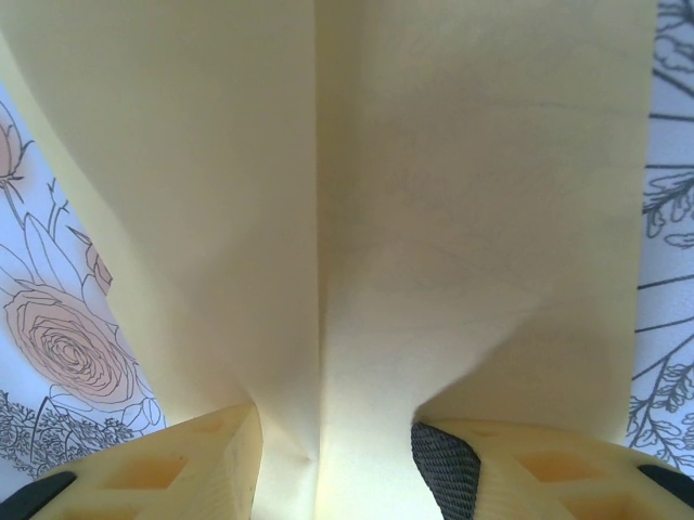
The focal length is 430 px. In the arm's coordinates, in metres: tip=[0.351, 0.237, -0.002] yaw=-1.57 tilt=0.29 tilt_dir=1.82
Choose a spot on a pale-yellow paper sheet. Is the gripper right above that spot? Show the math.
Pale-yellow paper sheet: pixel (459, 140)
Where the gripper would land: (355, 420)
Offset right in the image ~ 0.015 m
Offset up in the image ~ 0.063 m
Image right, in the arm's axes = (cos(yaw), sin(yaw)) = (cos(-1.57), sin(-1.57)) = (0.001, -1.000)
Image up, in the arm's axes = (-sin(yaw), cos(yaw)) = (1.000, 0.001)
Move = offset right * image right + offset up * image up = 0.015 * (0.001, -1.000) + 0.063 * (1.000, 0.001) = (0.063, -0.015) m
Goal = tip + move = (0.351, 0.237) + (0.063, -0.015) = (0.414, 0.222) m
Length of the move = sqrt(0.063**2 + (-0.015)**2) = 0.065 m
Lined up (within 0.02 m)? 0.065 >= 0.02, so no
